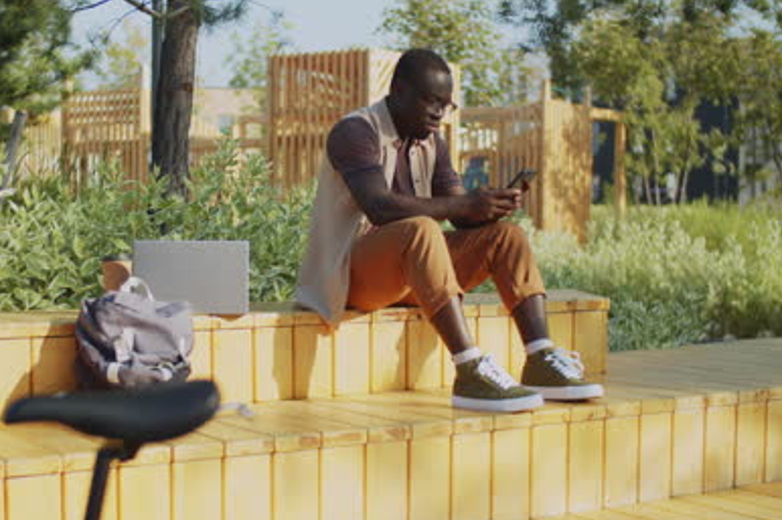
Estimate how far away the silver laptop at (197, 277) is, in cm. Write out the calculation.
Endpoints: (132, 272), (249, 273)
Physical size ≈ 36.5 cm
Apparent size = √((249 - 132)² + (273 - 272)²) = 117 px
Focal length ≈ 1230 px
Distance = focal length × physical size / apparent size = 1230 × 36.5 / 117 = 383.7 cm
